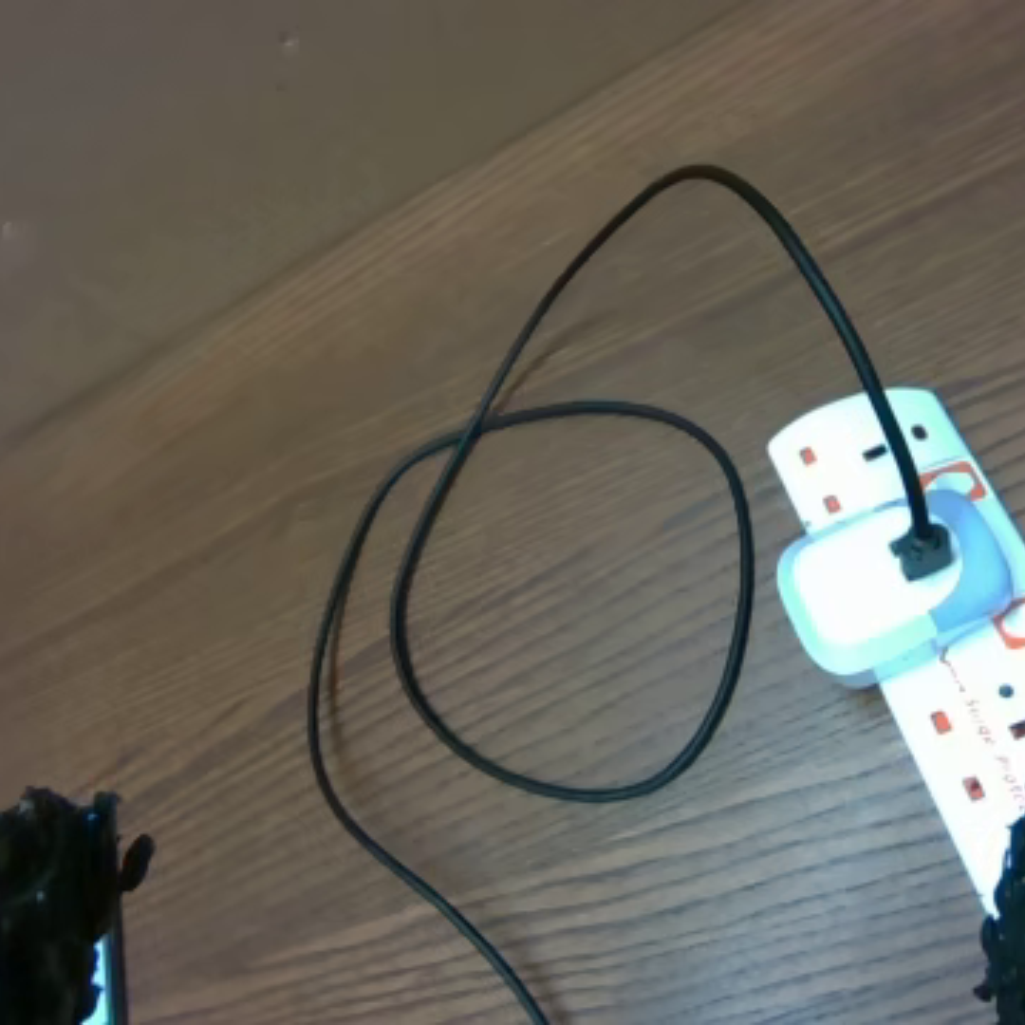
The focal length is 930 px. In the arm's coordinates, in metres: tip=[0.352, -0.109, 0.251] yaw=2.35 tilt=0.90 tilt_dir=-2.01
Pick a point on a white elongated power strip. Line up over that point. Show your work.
White elongated power strip: at (1012, 701)
Where the gripper would land: (859, 882)
Error right in the picture ≈ 0.056 m
Error up in the picture ≈ 0.053 m
Picture right, in the arm's axes = (cos(yaw), sin(yaw)) = (cos(2.35), sin(2.35)) = (-0.703, 0.711)
Picture up, in the arm's axes = (-sin(yaw), cos(yaw)) = (-0.711, -0.703)
Move = error right × picture right + error up × picture up = 0.056 × (-0.703, 0.711) + 0.053 × (-0.711, -0.703) = (-0.077, 0.003) m
Target = tip + move = (0.352, -0.109) + (-0.077, 0.003) = (0.275, -0.106) m
Distance to move = √((-0.077)² + 0.003²) = 0.077 m
Already lined up (within 0.02 m)? 0.077 ≥ 0.02, so no
